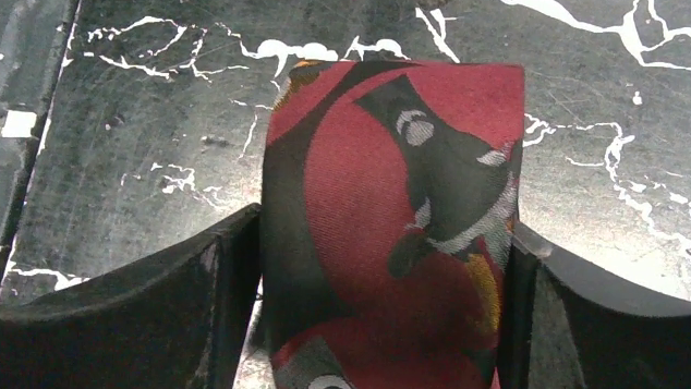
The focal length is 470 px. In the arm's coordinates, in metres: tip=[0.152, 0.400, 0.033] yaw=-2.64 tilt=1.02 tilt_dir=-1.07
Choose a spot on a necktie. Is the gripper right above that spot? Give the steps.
Necktie: pixel (391, 165)
Spot straight below the gripper: (369, 214)
Offset right in the picture: about 0.007 m
Offset up in the picture: about 0.010 m
Picture right, in the arm's axes = (cos(yaw), sin(yaw)) = (cos(-2.64), sin(-2.64)) = (-0.877, -0.481)
Picture up, in the arm's axes = (-sin(yaw), cos(yaw)) = (0.481, -0.877)
Move = offset right * picture right + offset up * picture up = 0.007 * (-0.877, -0.481) + 0.010 * (0.481, -0.877) = (-0.001, -0.012) m
New position = tip + move = (0.152, 0.400) + (-0.001, -0.012) = (0.151, 0.388) m
Distance to move = sqrt((-0.001)^2 + (-0.012)^2) = 0.012 m
Lined up (within 0.02 m)? 0.012 < 0.02, so yes
